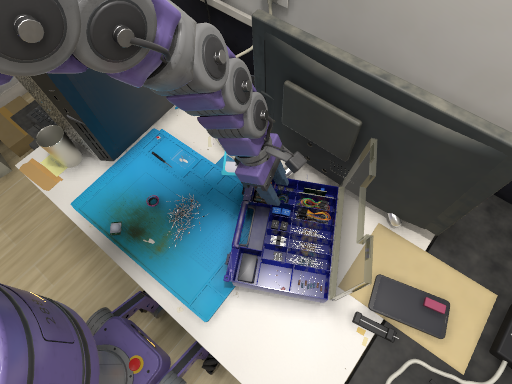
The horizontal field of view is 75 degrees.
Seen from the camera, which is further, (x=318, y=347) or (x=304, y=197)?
(x=304, y=197)

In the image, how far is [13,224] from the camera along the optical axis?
161.9 centimetres

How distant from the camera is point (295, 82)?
63.1 cm

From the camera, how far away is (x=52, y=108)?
723 mm

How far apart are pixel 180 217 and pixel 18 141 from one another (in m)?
1.469

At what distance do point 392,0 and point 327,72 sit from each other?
0.729 feet

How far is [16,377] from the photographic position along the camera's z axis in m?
0.416

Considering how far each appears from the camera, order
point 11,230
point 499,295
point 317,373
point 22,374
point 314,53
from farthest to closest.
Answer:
1. point 11,230
2. point 499,295
3. point 317,373
4. point 314,53
5. point 22,374

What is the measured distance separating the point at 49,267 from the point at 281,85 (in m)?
1.417

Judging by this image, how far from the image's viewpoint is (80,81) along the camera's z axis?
0.663 m

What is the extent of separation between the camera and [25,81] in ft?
2.241

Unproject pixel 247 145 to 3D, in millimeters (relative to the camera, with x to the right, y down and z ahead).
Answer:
(-13, -72, 514)

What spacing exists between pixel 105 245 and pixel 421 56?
0.794 meters

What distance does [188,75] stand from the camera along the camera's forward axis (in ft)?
1.171

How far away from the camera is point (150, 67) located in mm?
321

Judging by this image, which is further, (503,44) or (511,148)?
(503,44)

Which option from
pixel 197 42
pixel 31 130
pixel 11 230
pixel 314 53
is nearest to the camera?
pixel 197 42

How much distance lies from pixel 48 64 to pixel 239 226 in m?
0.511

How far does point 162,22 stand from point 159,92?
116 millimetres

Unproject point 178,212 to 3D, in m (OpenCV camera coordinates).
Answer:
(-0.182, 0.048, 0.781)

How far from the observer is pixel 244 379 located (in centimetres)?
63.1

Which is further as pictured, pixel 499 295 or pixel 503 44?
pixel 499 295

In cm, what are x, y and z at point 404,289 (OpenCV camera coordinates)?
(30.5, 20.0, 68.2)
